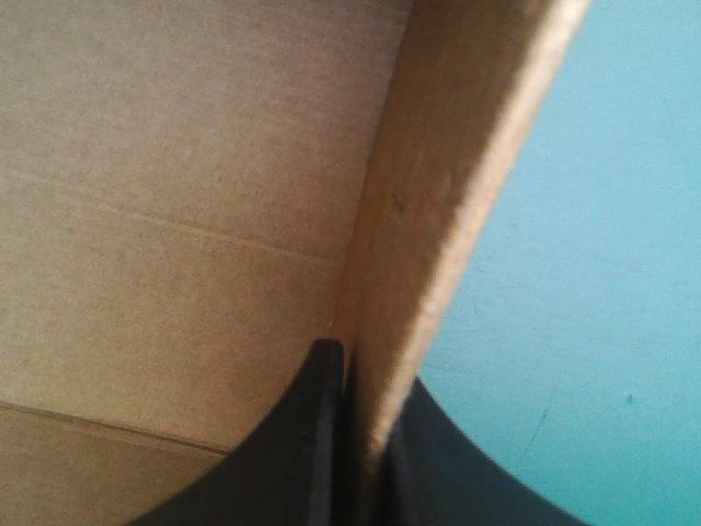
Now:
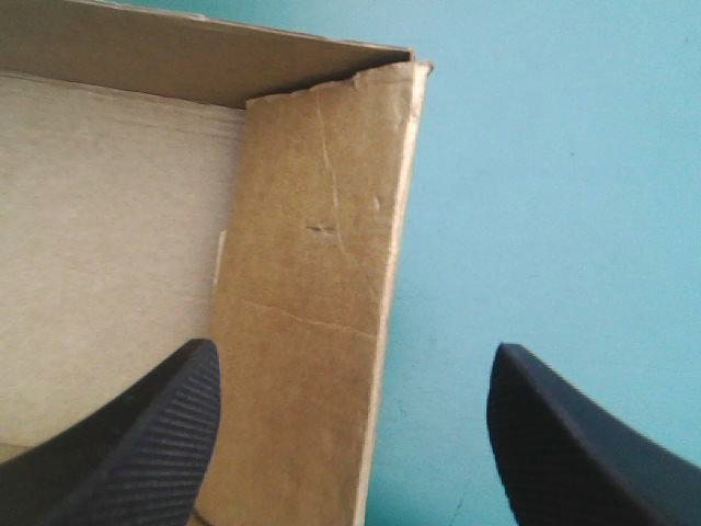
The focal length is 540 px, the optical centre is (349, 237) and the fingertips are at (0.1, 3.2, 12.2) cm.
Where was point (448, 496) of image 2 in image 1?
[531, 405]
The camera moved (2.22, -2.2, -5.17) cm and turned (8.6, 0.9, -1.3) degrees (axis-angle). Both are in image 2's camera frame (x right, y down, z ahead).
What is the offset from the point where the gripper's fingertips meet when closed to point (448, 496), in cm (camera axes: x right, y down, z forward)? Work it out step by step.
In image 1: (531, 405)
Lens distortion: small
With the camera's turn undone = (531, 405) rotated by (-8.6, -0.9, 1.3) degrees = (527, 502)
Parallax in x = 527 - 448 = 79 px
Pixels from centre = 527 - 349 = 178 px
Depth = (focal length * move right - pixels from centre * move ahead) / parallax = (540 * 2.22 - 178 * (-5.17)) / 79 = (1198.8 - (-920.26)) / 79 = 2119.06 / 79 = 26.8 cm
Right of the camera ≈ 4.9 cm
Down from the camera ≈ 12.7 cm
From the fingertips = (right, down, depth) - fingertips = (4.9, 12.7, 26.8) - (0.1, 3.2, 12.2) = (4.8, 9.5, 14.6) cm
Between the fingers? no
